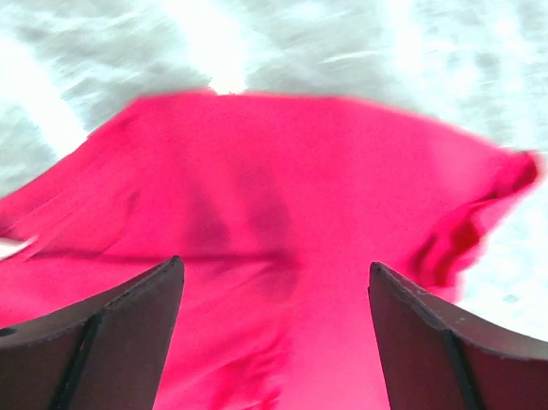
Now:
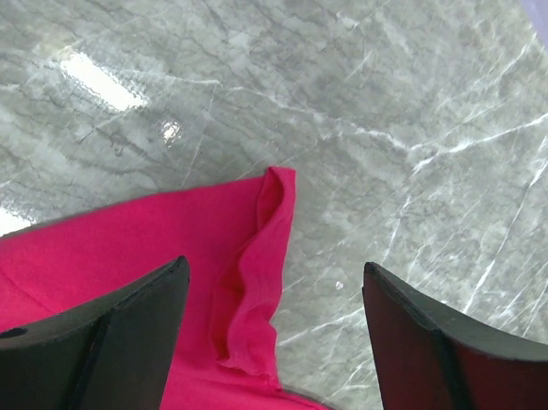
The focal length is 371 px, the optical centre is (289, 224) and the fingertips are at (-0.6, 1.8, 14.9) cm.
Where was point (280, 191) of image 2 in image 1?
[532, 174]
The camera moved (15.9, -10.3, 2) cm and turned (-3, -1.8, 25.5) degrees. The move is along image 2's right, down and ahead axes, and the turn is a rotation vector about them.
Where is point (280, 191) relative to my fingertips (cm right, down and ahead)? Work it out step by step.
Match in image 1: (532, 174)
Lens distortion: small
Corrected for the turn = (532, 174) rotated by (3, 1.8, -25.5) degrees = (501, 47)
Disparity in x = 501 - 280 = 221 px
Pixels from centre = 501 - 289 = 212 px
Depth = (focal length · move right - pixels from centre · move ahead) / disparity = (371 · 15.9 - 212 · 2) / 221 = (5898.9 - 424) / 221 = 5474.9 / 221 = 24.8 cm
Right of the camera = (x - centre x) · depth / focal length = (280 - 289) · 24.8 / 371 = -0.6 cm
Down from the camera = (y - centre y) · depth / focal length = (191 - 224) · 24.8 / 371 = -2.2 cm
Offset = (right, down, depth) - fingertips = (-0.6, -2.2, 24.8) - (-0.6, 1.8, 14.9) = (0.0, -4.0, 9.9) cm
Between the fingers? no
